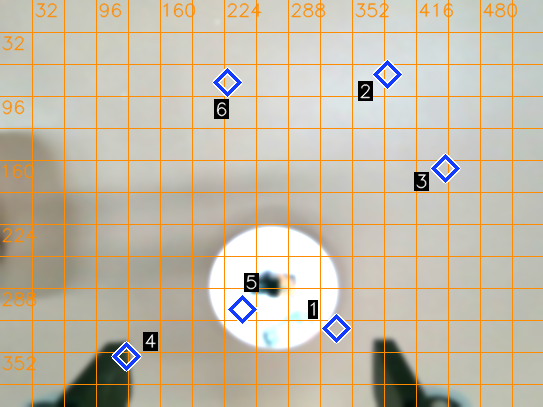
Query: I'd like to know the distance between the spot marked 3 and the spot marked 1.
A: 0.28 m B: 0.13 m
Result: A
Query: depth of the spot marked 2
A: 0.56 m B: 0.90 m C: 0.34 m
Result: A
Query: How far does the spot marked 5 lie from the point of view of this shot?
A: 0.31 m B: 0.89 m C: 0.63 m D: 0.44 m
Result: C
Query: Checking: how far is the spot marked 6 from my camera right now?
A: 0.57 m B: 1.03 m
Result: A
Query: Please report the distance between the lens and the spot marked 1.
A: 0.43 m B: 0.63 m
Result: B
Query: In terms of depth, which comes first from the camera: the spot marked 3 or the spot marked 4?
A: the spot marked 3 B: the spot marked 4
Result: B
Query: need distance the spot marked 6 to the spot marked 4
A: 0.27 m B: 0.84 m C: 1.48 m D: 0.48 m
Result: D
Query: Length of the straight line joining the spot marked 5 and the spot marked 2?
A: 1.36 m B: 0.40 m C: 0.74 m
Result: B
